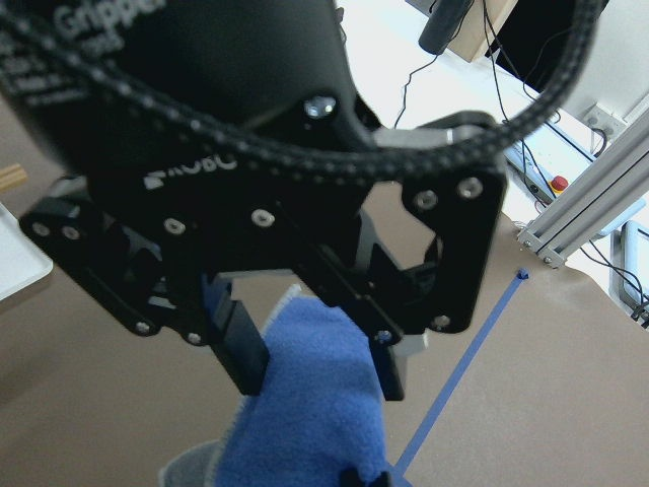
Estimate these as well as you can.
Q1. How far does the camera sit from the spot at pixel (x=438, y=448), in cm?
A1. approximately 42.9 cm

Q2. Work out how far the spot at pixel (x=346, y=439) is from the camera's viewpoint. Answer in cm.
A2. approximately 16.6 cm

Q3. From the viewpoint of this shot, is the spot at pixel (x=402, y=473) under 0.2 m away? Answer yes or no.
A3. no

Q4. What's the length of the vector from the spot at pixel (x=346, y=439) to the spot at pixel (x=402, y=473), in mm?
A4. approximately 279 mm

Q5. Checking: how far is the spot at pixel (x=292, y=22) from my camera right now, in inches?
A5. approximately 3.5 in

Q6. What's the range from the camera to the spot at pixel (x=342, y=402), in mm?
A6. approximately 177 mm

